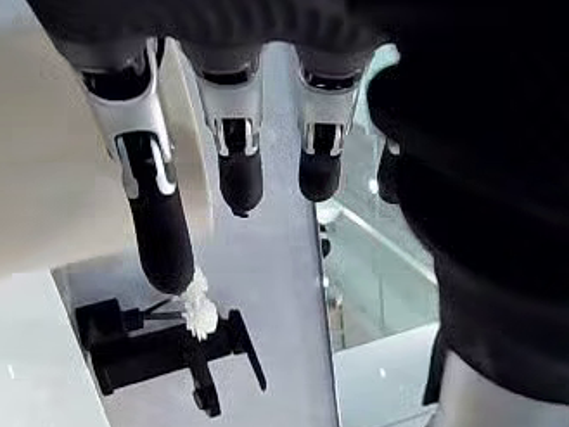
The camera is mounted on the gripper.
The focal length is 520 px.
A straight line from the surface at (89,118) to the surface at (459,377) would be 4.9 in long.
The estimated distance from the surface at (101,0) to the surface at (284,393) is 28.6 in.
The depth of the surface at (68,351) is 19.3 in.
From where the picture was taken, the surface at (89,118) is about 6.2 in away.
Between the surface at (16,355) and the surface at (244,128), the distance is 16.2 in.
